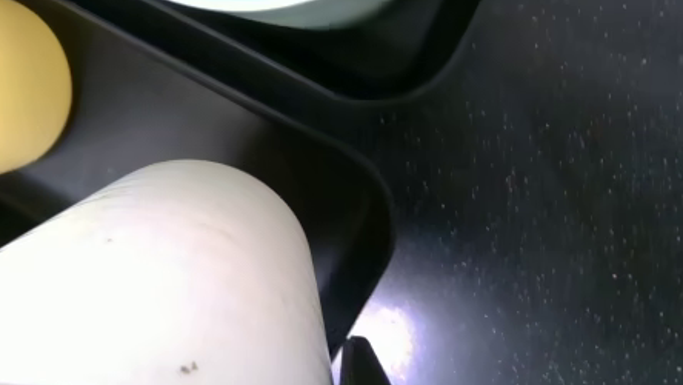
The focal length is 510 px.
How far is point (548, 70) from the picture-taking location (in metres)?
0.16

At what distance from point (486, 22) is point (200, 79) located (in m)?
0.10

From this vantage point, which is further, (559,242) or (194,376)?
(559,242)

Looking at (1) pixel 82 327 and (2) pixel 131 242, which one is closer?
(1) pixel 82 327

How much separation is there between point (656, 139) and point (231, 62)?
0.14 m

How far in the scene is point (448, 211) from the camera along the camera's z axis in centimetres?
16.8

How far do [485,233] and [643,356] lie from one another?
6.6 cm

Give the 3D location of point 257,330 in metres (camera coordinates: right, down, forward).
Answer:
(-0.013, 0.022, 0.079)

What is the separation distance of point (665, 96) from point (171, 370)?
16.2cm

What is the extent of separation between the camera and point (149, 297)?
73 mm

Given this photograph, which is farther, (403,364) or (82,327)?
(403,364)

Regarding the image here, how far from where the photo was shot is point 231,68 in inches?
6.67

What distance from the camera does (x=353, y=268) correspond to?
174mm

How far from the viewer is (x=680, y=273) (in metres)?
0.16

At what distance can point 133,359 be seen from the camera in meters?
0.06

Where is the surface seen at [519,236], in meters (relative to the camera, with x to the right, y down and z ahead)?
(0.058, 0.014, 0.167)

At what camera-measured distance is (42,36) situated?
0.511ft

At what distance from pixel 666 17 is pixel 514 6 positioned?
0.04 m

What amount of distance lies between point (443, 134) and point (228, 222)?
85 millimetres

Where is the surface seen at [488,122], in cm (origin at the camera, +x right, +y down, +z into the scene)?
(4.7, -2.2, 16.3)

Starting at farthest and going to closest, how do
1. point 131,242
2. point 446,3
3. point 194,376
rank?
point 446,3
point 131,242
point 194,376

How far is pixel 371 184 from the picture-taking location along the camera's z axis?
0.555ft

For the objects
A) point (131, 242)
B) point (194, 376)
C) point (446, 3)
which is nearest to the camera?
point (194, 376)
